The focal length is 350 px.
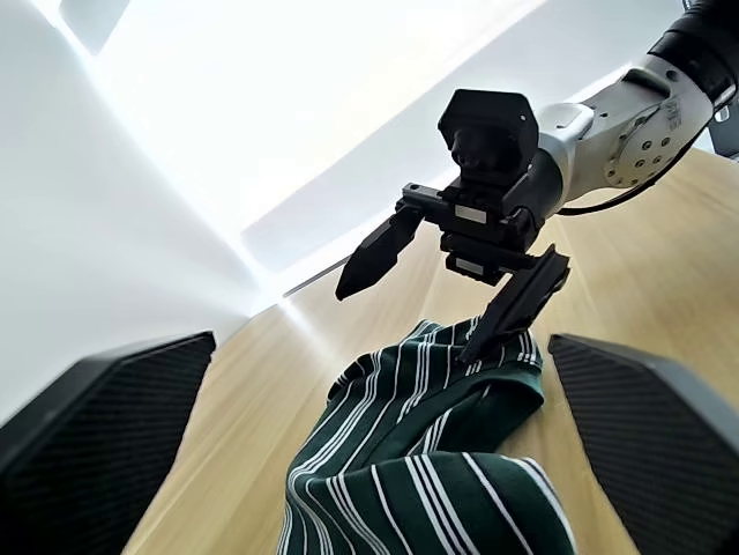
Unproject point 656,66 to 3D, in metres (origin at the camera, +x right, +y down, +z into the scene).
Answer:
(0.182, -0.152, 0.223)

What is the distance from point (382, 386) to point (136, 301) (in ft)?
2.354

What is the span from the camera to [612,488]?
0.210 feet

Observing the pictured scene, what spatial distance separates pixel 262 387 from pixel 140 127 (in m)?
0.794

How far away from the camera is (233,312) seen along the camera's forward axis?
3.032 ft

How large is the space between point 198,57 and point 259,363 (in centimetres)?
68.7

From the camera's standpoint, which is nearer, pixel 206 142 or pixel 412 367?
pixel 412 367

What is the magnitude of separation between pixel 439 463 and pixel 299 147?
0.819 m

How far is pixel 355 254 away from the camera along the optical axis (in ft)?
0.712

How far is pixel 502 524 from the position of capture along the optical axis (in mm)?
107

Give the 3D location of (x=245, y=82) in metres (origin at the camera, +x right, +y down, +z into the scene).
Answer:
(-0.285, -0.481, 0.767)

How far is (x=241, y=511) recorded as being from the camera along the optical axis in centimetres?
28.1

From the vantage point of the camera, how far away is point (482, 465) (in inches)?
4.83

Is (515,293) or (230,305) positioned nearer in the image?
(515,293)

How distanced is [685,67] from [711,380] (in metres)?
0.200

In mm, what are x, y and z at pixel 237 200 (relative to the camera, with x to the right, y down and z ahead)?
(-362, -266, 916)

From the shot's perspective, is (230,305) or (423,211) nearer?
(423,211)

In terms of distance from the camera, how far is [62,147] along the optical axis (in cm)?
73.1

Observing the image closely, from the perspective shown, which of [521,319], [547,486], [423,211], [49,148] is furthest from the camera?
[49,148]

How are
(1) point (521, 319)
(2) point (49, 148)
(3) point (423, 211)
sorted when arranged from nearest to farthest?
1. (1) point (521, 319)
2. (3) point (423, 211)
3. (2) point (49, 148)

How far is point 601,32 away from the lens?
55.6cm

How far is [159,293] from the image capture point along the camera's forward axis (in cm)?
79.9

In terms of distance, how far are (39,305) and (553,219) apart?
2.796 ft
